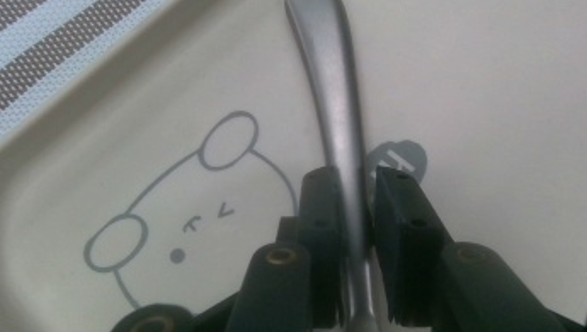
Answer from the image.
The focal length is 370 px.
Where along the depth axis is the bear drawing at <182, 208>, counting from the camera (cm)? 11.9
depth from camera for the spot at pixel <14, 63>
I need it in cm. 13.1
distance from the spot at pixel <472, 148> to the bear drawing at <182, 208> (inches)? 3.7
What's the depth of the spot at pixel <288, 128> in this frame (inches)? 4.7
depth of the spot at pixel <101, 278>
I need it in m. 0.117
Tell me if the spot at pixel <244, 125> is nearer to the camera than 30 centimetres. Yes
